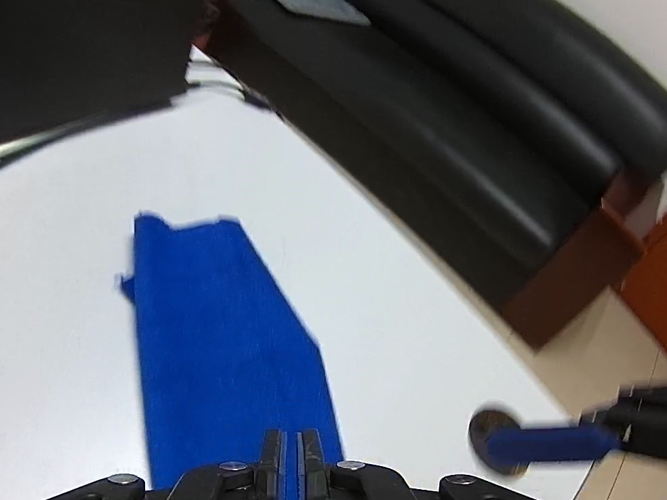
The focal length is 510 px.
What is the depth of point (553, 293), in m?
1.368
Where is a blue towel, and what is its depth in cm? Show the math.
Position in the image: (230, 365)
Edges: (144, 412), (326, 381)
Apparent size = √((326 - 144)² + (412 - 381)²) = 185 px
Actual size ≈ 11.0 cm
Depth = focal length × actual size / apparent size = 510 × 11.0 / 185 = 30.3 cm
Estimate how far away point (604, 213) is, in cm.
114.4
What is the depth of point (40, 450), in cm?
24.3
